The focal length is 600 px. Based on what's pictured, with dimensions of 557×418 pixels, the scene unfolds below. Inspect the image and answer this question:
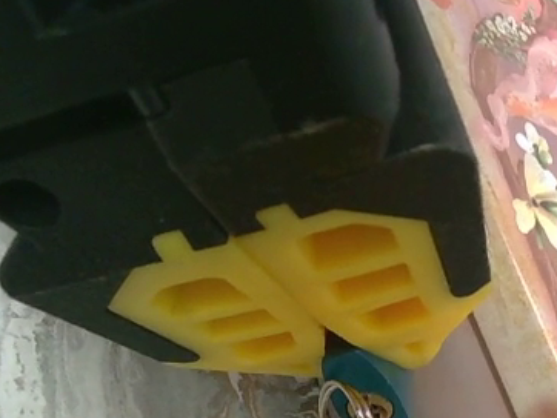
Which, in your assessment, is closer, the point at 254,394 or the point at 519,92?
the point at 519,92

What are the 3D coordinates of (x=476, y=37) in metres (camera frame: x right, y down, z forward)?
(0.050, -0.044, 0.149)

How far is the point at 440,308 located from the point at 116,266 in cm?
4.6

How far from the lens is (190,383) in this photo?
163mm

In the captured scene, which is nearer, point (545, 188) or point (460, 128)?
point (460, 128)

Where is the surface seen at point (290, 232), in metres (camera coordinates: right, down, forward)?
(0.001, 0.002, 0.063)

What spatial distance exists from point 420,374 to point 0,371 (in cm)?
9.6

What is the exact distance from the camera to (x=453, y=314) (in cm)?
8.9

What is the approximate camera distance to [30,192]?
0.061 meters

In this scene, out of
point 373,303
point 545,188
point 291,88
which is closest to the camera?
point 291,88

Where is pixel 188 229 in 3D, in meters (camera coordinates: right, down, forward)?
(-0.009, 0.002, 0.062)

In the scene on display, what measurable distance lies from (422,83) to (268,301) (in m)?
0.035

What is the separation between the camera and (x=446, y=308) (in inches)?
3.41

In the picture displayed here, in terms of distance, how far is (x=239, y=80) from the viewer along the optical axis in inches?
1.80

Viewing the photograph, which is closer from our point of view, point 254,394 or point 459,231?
point 459,231

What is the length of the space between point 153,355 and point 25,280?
0.092 ft

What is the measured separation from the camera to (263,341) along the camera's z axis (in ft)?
0.314

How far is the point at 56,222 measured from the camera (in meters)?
0.062

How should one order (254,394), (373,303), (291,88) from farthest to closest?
(254,394)
(373,303)
(291,88)

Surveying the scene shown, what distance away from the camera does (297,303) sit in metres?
0.081

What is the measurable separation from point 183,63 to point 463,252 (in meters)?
0.042

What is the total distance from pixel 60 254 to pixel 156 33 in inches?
1.23

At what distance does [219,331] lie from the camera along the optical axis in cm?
8.7
